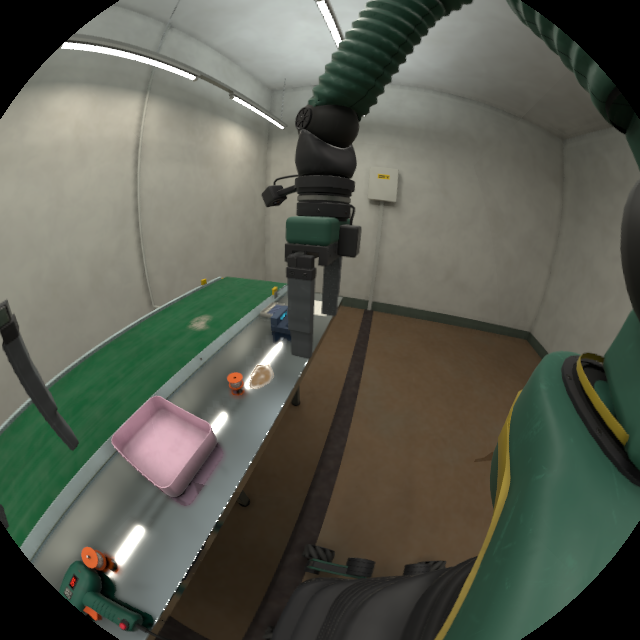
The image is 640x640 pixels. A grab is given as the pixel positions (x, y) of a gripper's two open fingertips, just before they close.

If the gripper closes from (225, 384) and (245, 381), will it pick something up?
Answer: Yes

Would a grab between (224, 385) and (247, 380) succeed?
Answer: Yes

